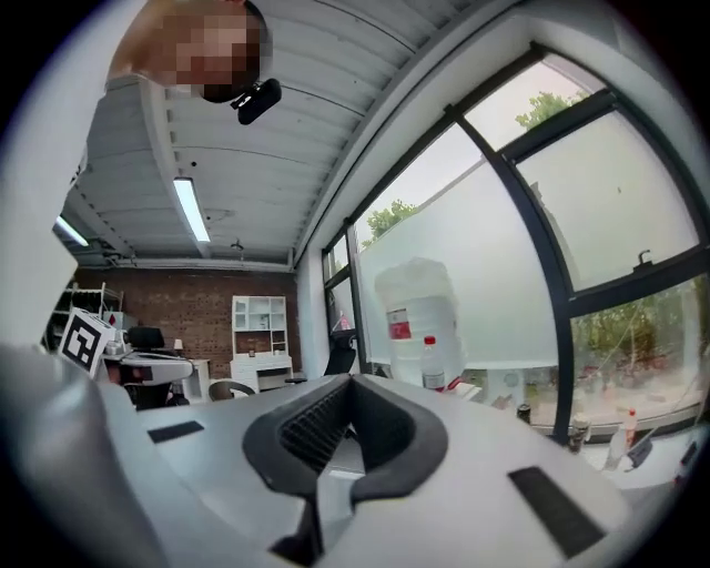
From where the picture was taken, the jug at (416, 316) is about 0.49 m away.
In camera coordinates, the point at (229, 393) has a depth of 1.32 m.
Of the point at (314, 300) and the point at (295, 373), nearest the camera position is the point at (314, 300).
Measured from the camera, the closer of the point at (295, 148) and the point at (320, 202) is the point at (295, 148).
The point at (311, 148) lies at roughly 1.39 m from the camera.
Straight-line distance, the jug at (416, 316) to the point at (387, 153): 1.54 m.
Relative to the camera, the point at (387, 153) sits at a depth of 1.27 m.
